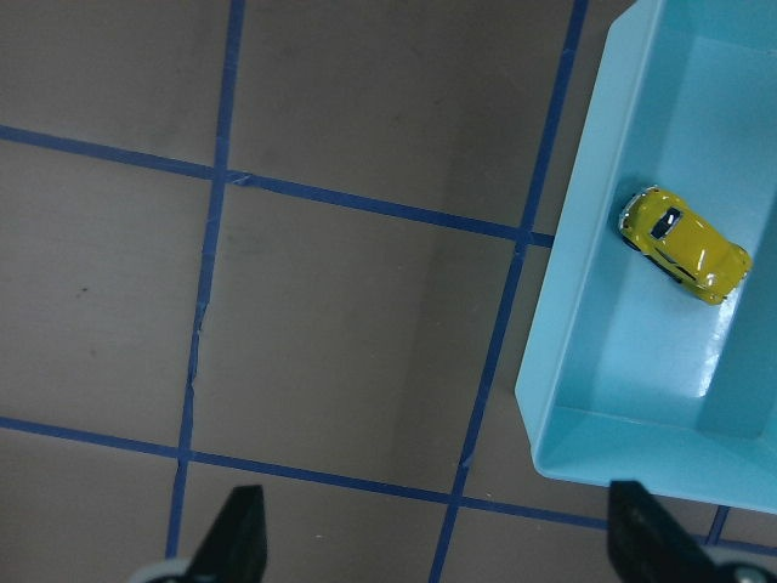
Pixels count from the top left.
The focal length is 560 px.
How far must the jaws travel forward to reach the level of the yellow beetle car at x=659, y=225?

257 mm.

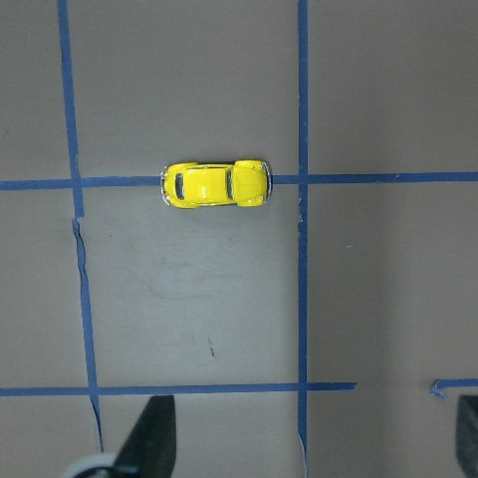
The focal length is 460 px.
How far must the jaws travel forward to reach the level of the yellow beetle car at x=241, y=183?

316 mm.

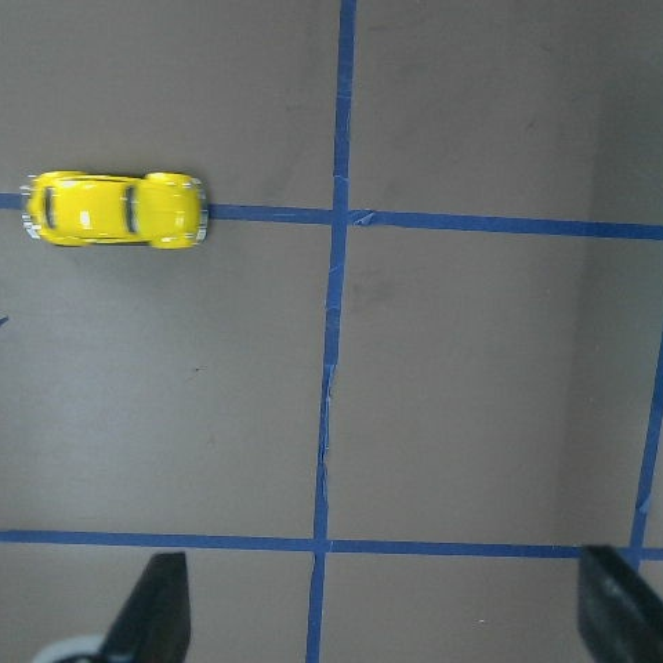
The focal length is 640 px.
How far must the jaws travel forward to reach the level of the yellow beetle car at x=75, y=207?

252 mm.

